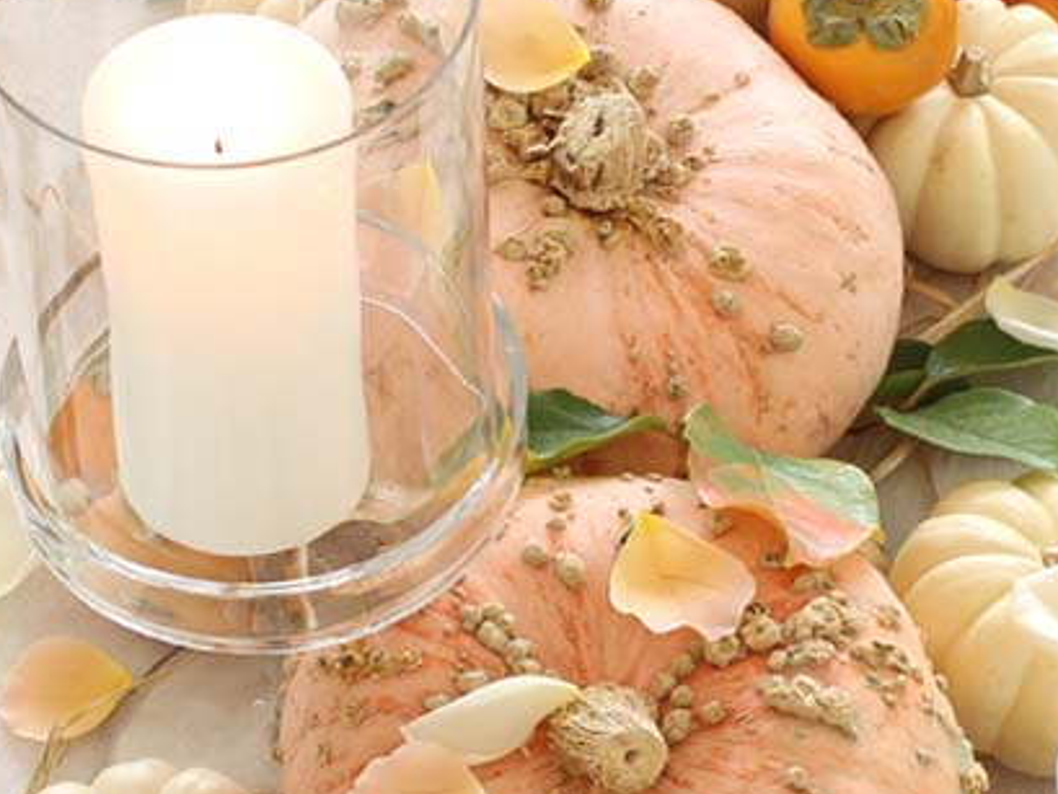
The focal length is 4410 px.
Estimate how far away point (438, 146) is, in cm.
121.4
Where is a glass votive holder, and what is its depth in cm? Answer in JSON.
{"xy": [247, 231], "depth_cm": 114.4}
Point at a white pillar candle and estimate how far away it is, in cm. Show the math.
Position in the image: (231, 283)
Edges: (205, 14), (252, 552)
Apparent size = √((252 - 205)² + (552 - 14)²) = 540 px
Actual size ≈ 14.3 cm
Depth = focal length · actual size / apparent size = 4410 · 14.3 / 540 = 116.8 cm
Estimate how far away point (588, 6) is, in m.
1.534
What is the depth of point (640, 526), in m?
1.372
